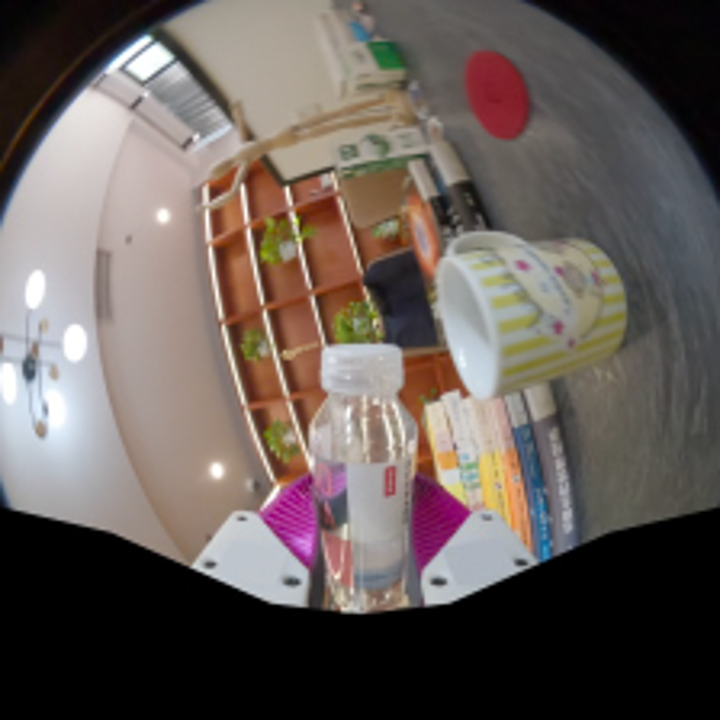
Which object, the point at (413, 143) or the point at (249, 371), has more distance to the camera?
The point at (249, 371) is farther.
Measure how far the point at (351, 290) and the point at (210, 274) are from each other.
Close to 53.2 inches.
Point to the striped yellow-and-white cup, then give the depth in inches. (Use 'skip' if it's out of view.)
(531, 310), 3.9 inches
